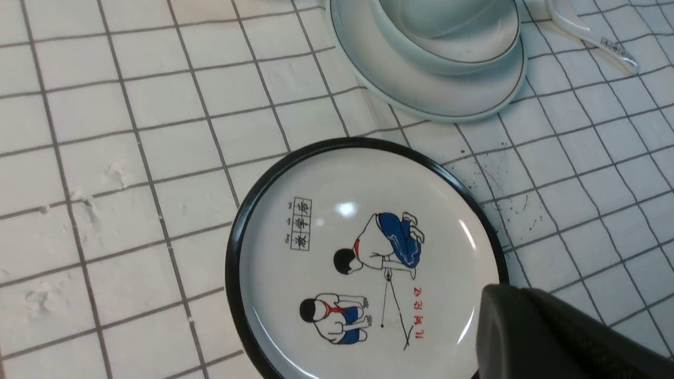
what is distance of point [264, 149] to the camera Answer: 33.5 cm
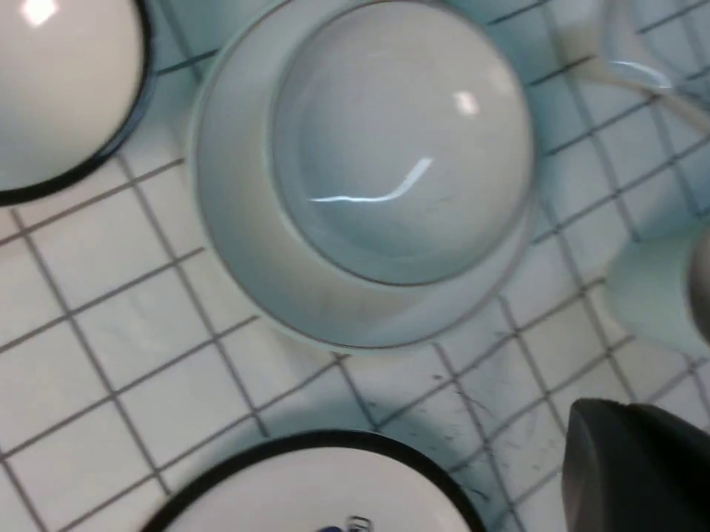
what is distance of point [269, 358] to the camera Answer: 30.3 cm
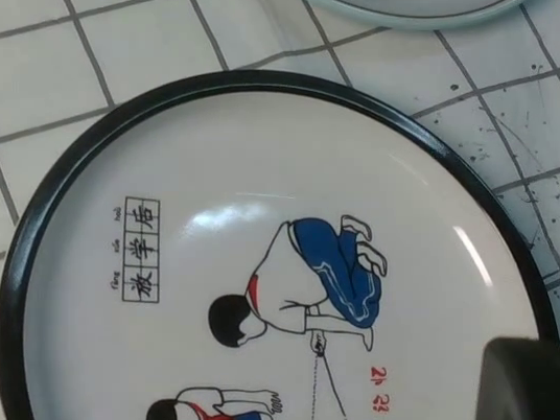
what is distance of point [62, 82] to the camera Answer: 33.5 cm
